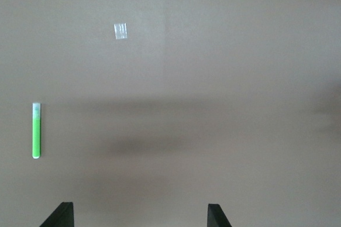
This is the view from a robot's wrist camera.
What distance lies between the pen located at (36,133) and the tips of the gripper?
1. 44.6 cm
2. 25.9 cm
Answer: 1
